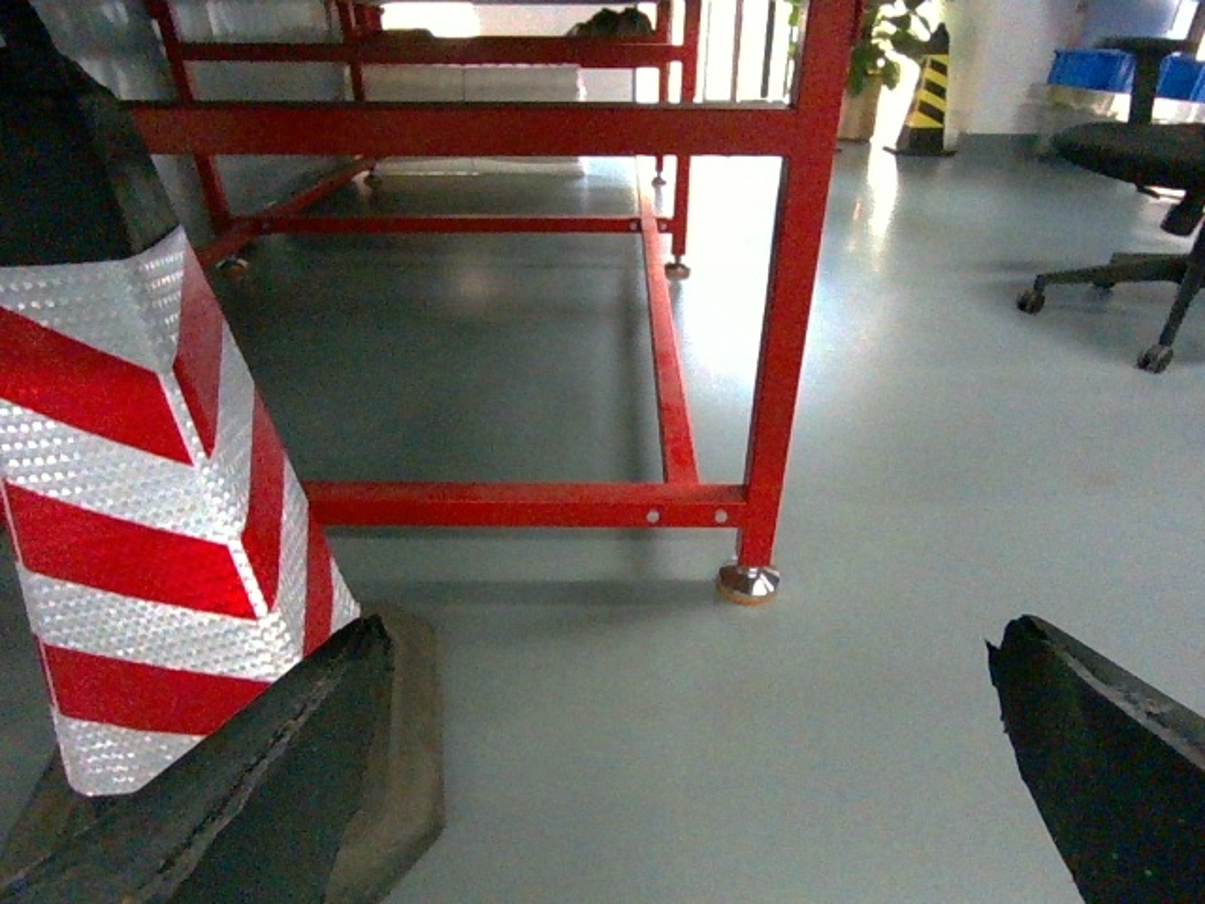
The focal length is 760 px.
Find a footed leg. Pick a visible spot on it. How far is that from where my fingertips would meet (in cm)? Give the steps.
Where the fingertips would meet: pixel (682, 637), depth ≈ 10.1 cm
Footed leg: pixel (750, 582), depth ≈ 95.2 cm
Ahead = object depth - fingertip depth = 95.2 - 10.1 = 85.1 cm
Right of the fingertips ≈ 16.1 cm
Down from the fingertips ≈ 12.3 cm
Straight-line distance = √(ahead² + right² + down²) = √(85.1² + 16.1² + 12.3²) = 87.5 cm
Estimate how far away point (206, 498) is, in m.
0.527
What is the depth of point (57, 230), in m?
0.445
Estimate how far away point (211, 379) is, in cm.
54.4
